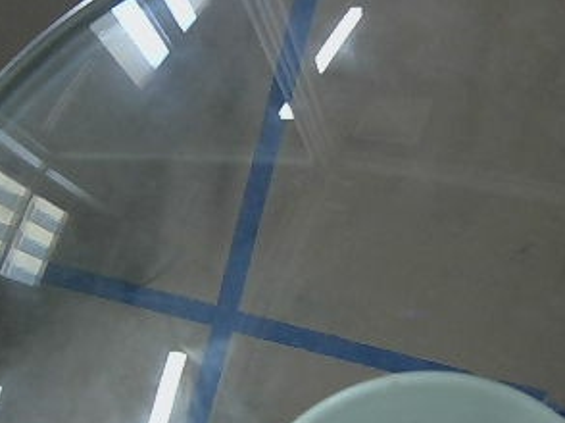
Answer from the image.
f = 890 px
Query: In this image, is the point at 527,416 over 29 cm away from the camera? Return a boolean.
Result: False
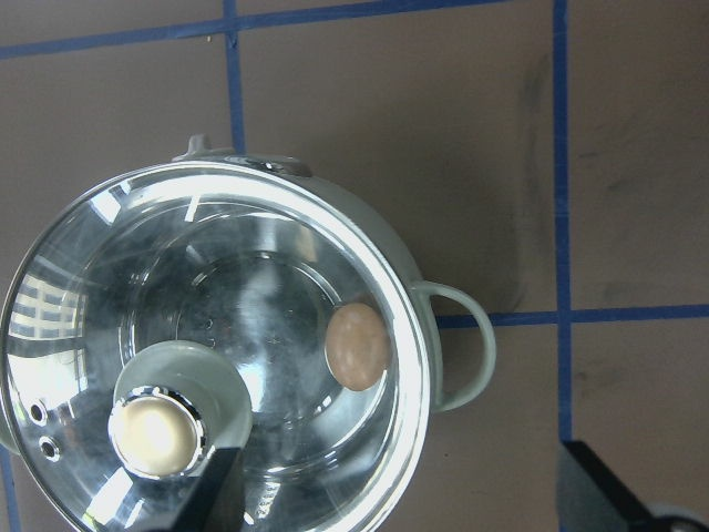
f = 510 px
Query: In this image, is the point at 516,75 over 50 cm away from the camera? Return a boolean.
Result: False
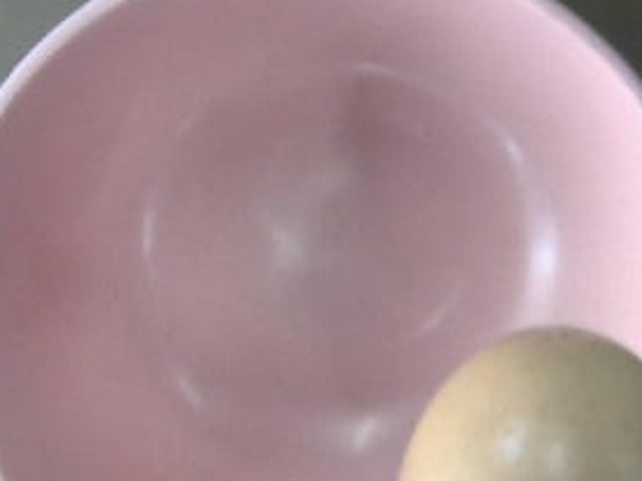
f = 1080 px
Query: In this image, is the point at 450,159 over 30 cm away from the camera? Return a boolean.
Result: False
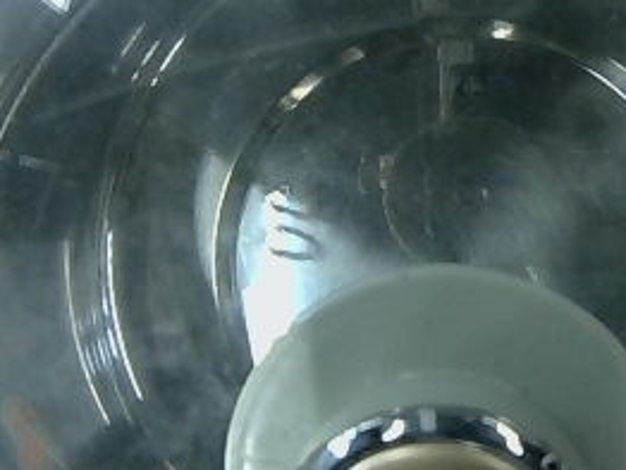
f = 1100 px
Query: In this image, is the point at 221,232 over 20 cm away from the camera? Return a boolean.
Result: True
